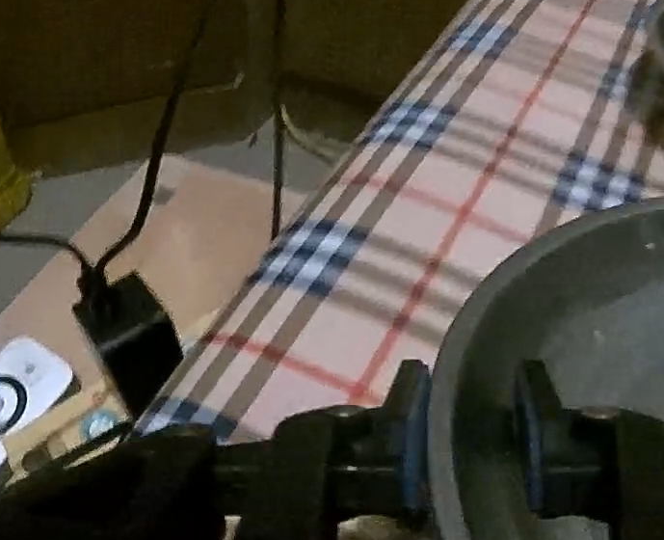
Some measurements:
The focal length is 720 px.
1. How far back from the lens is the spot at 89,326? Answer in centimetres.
33.0 cm, roughly.
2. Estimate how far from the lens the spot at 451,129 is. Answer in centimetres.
It's 35.5 cm away.
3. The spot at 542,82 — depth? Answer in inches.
I'd say 15.4 in.
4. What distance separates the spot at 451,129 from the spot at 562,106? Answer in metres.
Estimated: 0.072 m.
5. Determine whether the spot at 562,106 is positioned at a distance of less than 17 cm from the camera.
no
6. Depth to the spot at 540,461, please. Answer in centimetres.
Depth: 10.2 cm.
